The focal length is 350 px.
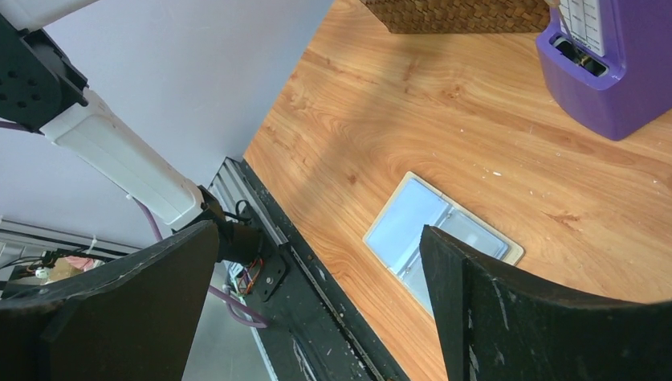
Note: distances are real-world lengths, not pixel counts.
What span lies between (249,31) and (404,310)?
0.619 m

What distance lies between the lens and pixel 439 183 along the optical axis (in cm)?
38.4

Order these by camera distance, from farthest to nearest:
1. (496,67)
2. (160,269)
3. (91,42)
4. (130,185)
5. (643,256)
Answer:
(91,42)
(130,185)
(496,67)
(643,256)
(160,269)

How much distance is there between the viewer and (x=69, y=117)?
34.3 centimetres

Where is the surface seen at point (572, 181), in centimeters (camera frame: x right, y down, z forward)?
(20.1, -0.8, 29.3)

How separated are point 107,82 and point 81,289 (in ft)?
2.300

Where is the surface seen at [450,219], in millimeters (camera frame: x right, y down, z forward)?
(117, 29, 351)

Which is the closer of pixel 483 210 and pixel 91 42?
pixel 483 210

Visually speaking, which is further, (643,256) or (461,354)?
(643,256)

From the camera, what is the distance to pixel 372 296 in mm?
397

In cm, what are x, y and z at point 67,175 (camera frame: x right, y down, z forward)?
(-53.1, -2.9, 66.6)

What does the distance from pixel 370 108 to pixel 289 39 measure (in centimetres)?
35.0

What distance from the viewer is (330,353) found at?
41.1 cm

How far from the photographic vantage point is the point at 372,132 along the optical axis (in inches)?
19.28

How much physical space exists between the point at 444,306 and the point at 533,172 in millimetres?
254

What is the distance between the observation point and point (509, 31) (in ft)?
1.255

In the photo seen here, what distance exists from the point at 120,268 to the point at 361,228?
0.364 meters

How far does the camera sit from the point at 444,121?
408 millimetres

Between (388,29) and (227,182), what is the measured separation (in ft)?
1.528

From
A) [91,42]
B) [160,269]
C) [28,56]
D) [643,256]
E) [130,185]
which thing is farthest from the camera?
[91,42]

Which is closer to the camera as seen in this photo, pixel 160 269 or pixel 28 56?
pixel 160 269

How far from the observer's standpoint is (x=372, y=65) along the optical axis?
1.778 ft

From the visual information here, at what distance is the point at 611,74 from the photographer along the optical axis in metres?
0.238
